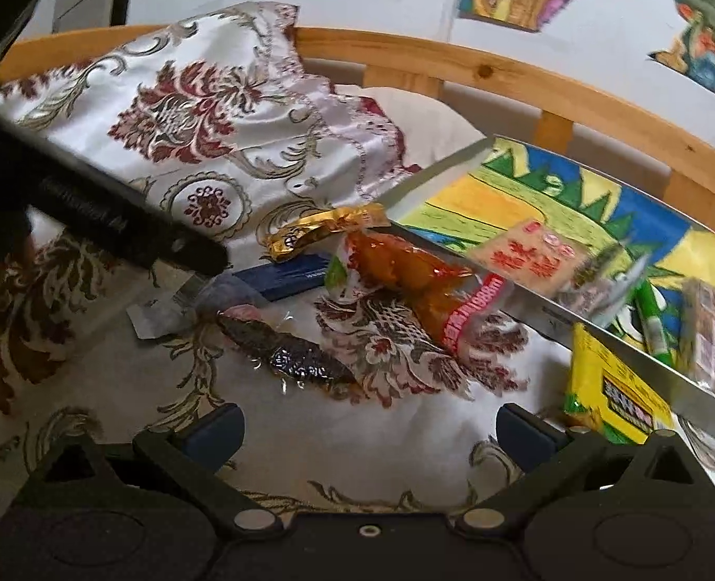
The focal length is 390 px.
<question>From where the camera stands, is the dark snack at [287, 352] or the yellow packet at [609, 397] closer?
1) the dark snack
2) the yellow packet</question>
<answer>2</answer>
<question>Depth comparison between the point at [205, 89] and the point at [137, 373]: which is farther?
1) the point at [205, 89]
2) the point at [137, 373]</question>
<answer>1</answer>
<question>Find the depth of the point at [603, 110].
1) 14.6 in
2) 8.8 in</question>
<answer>1</answer>
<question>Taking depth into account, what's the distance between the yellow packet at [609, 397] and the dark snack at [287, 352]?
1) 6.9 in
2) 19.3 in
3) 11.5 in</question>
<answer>1</answer>
